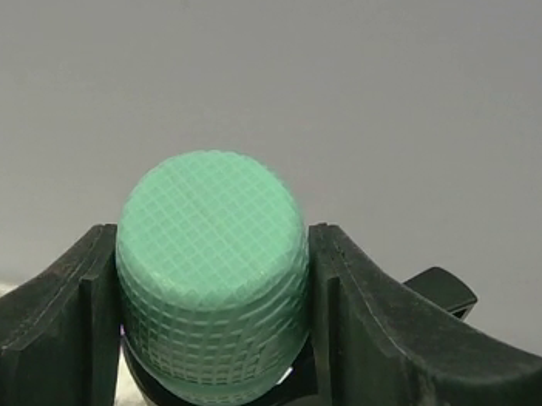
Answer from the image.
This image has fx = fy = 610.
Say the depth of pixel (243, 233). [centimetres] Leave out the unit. 11.3
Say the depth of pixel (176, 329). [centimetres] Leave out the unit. 11.3
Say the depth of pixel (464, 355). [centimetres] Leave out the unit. 7.2
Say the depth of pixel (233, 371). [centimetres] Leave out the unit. 12.2
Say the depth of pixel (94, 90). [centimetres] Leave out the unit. 34.4
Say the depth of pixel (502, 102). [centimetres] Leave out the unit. 30.8
